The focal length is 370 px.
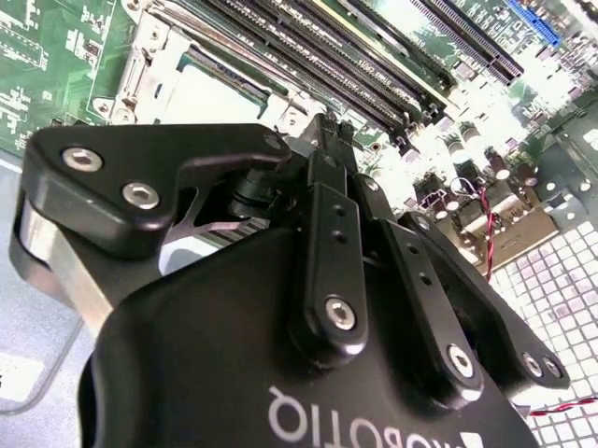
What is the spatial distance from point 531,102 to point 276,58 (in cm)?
11.8

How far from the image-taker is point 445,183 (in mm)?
203

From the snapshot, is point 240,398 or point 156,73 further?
point 156,73

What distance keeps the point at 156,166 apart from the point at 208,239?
0.18 meters

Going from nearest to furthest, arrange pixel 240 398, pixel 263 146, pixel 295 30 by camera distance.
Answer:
pixel 240 398 → pixel 263 146 → pixel 295 30

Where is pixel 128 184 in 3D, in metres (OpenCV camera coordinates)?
(-0.035, -0.008, 0.076)

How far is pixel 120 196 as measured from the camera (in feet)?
0.24

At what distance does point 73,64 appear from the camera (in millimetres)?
171

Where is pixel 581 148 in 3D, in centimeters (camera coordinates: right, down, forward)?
(12.9, -3.3, 16.5)

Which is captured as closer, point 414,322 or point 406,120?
point 414,322

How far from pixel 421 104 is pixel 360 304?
123 mm

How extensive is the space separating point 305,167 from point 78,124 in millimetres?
140

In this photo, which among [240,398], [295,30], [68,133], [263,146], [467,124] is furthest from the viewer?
[467,124]

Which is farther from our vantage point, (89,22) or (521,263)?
(521,263)

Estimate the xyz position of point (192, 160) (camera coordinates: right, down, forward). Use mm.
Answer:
(-26, -16, 93)

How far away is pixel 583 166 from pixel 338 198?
0.428 ft

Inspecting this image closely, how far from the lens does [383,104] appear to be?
0.559 ft

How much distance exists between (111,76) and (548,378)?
0.20 m

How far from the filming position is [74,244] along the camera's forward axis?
0.07 m

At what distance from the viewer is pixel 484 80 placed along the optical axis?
0.534 ft

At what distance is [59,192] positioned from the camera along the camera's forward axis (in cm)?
7.0

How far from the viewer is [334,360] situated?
0.07 metres

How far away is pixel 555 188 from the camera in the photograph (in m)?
0.18
